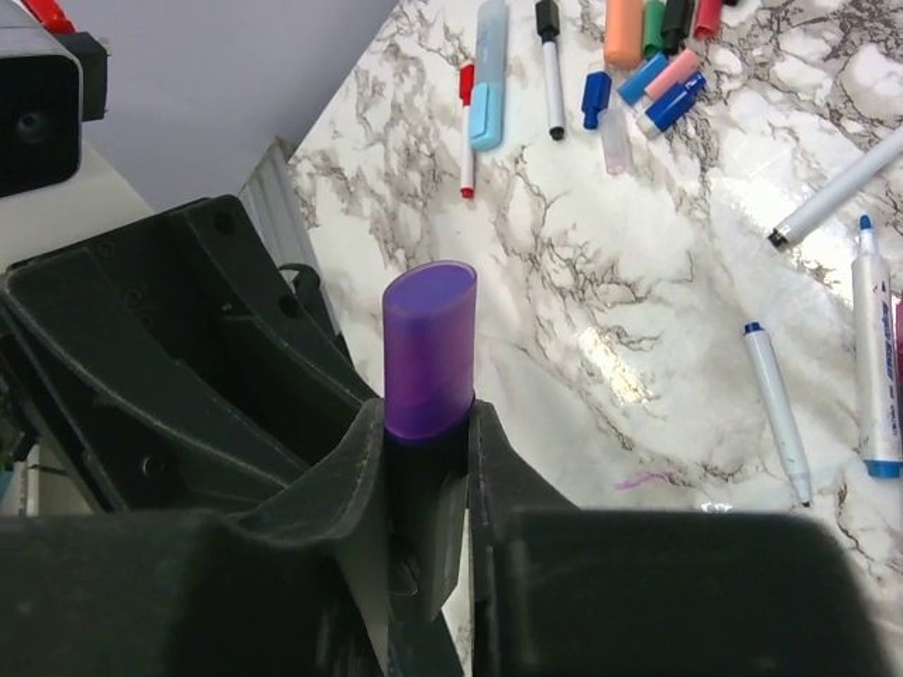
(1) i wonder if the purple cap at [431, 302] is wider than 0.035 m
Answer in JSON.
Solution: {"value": false}
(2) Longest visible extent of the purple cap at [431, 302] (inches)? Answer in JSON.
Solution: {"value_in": 1.5}
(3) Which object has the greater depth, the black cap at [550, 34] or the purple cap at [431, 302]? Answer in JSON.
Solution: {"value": "black cap"}
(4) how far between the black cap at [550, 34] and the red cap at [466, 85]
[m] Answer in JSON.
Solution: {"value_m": 0.073}
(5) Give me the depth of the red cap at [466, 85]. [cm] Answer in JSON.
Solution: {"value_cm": 41.8}
